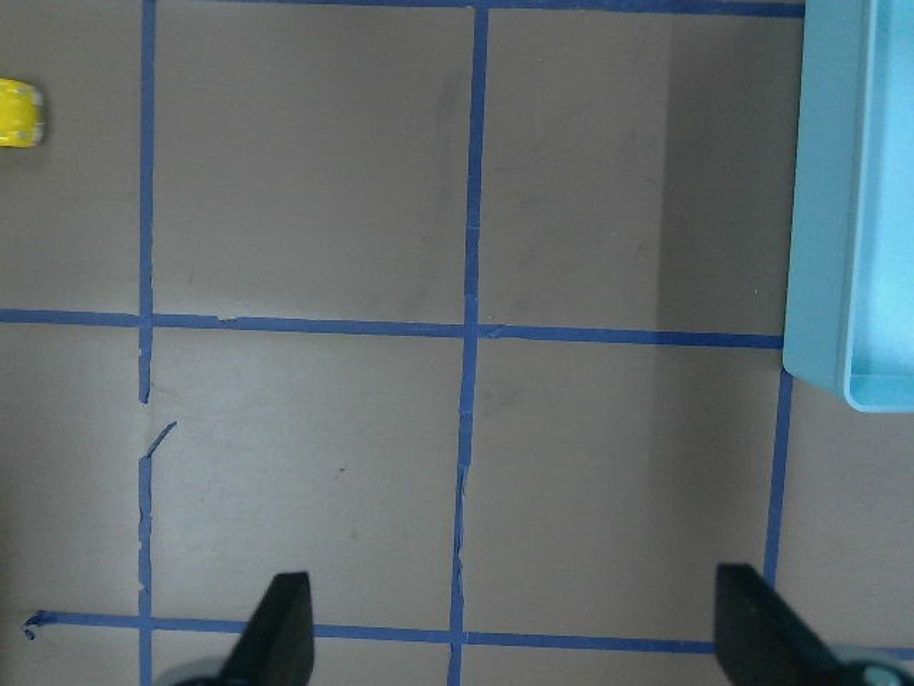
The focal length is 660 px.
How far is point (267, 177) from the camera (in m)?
0.493
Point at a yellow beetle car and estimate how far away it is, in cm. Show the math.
Position in the image: (20, 99)
Edge pixels: (22, 82), (22, 146)
Span in the image = 146 - 82 = 64 px
Real span ≈ 4.7 cm
Depth = focal length × real span / span in the image = 660 × 4.7 / 64 = 48.5 cm
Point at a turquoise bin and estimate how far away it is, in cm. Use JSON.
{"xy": [849, 335], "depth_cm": 39.6}
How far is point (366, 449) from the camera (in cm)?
51.0
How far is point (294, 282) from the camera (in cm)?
50.0
